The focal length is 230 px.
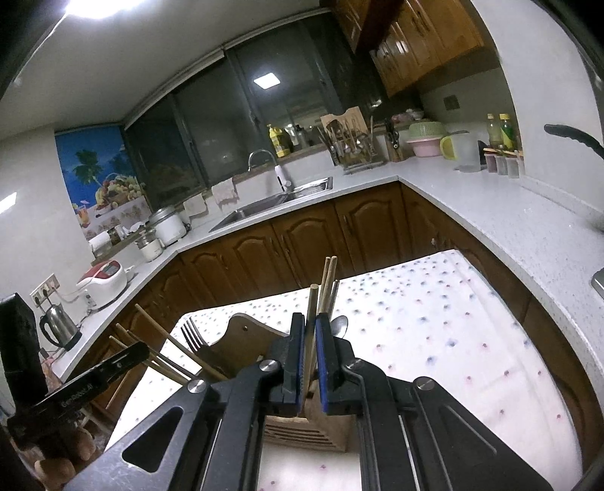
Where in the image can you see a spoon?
(340, 325)

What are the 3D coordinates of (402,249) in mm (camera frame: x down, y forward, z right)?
(-58, 1229, 534)

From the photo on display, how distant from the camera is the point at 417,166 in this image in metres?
1.078

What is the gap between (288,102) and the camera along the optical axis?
152.7 cm

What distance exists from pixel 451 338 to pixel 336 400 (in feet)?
1.003

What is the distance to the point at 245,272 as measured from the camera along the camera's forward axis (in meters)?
1.408

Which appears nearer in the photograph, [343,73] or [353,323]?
[353,323]

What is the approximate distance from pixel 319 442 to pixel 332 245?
1.115m

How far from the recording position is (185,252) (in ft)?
4.544

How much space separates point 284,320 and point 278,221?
32.85 inches

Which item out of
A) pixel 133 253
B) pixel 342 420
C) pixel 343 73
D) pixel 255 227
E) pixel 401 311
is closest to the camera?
pixel 342 420

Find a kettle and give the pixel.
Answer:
[60,325]

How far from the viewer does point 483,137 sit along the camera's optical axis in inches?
32.49

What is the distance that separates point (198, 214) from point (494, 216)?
2004mm

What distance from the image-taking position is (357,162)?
1385 mm

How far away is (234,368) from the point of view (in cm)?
24.0

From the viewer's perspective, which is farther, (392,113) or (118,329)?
(392,113)

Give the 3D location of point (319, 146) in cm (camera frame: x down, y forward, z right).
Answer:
(-79.8, 150.6, 8.9)

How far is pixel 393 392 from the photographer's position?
0.065m
